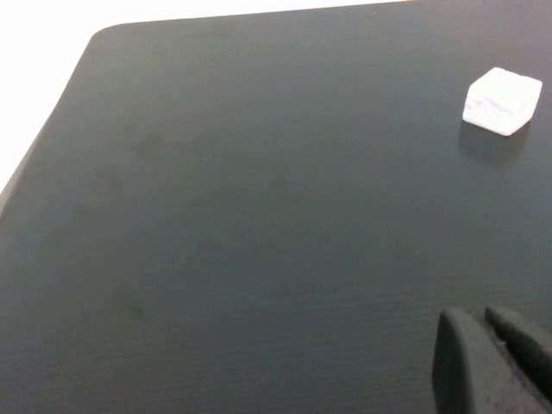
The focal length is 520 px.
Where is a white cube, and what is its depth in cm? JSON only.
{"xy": [503, 98], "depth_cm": 34.6}
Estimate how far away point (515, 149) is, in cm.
34.1
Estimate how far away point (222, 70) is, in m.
0.466
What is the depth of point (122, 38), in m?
0.539
